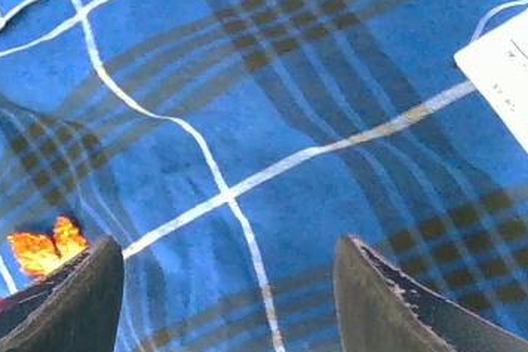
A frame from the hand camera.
- To come at the leaf brooch from its side facing away from the gripper, should you approach it from its left or right, in the camera's view?
= left
- Between saying the leaf brooch is on the photo's right and saying it is on the photo's left, which is the mistake, the first or the second?
= the first
